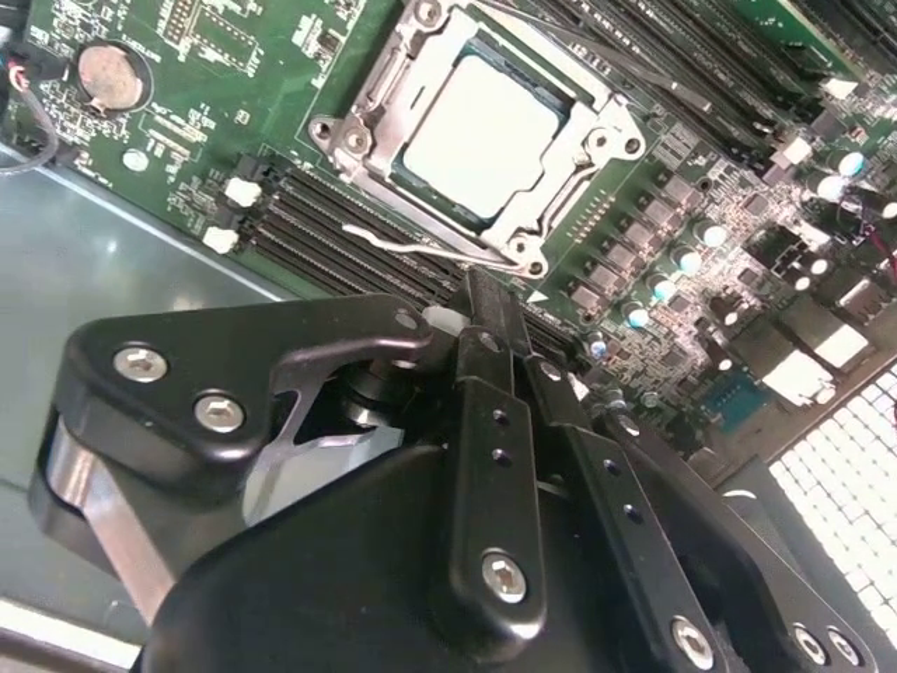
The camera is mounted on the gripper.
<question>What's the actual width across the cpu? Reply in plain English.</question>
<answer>Edge to edge, the cpu spans 4.5 centimetres.</answer>
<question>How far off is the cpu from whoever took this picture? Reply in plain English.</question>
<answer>The camera sees the cpu at a depth of 19.0 centimetres.</answer>
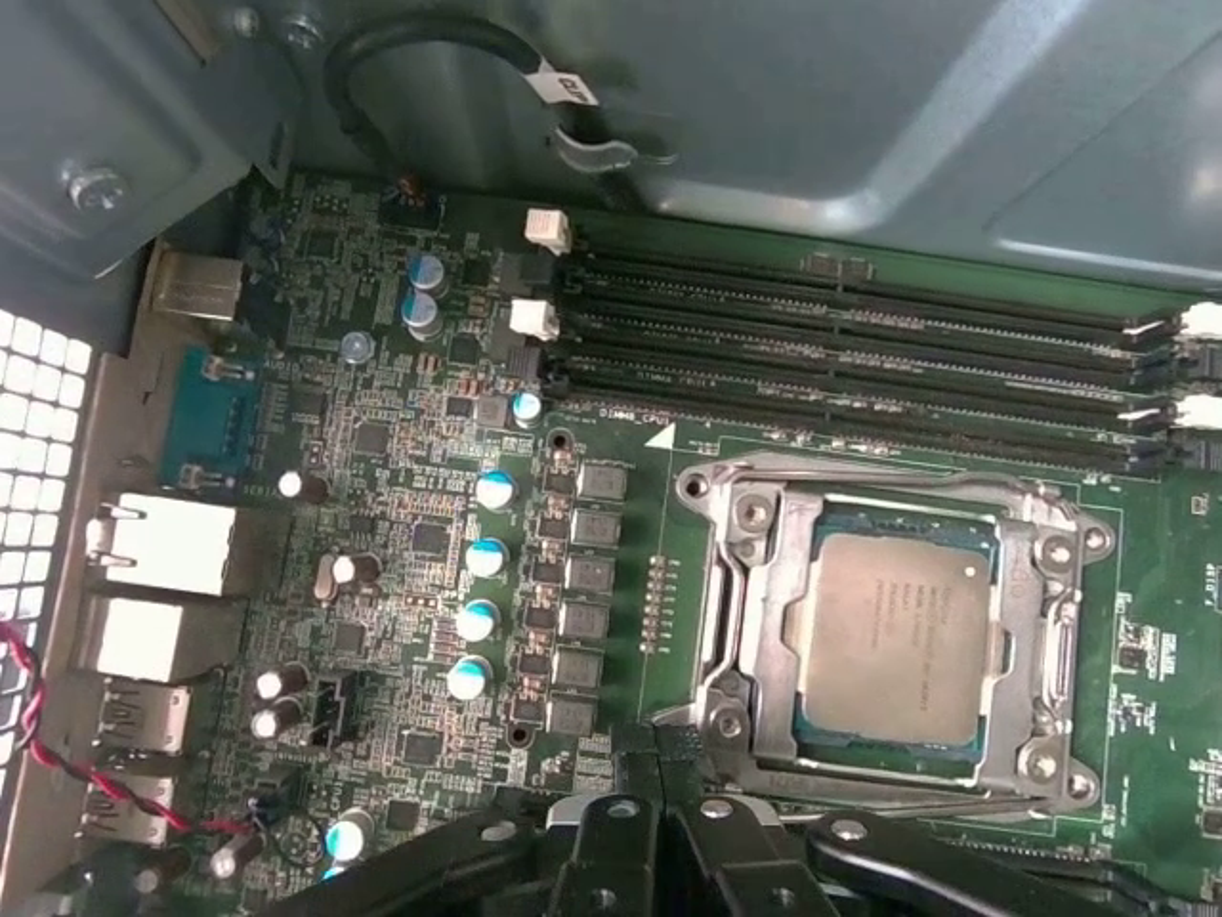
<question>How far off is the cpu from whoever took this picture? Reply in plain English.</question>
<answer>The camera sees the cpu at a depth of 16.8 centimetres.</answer>
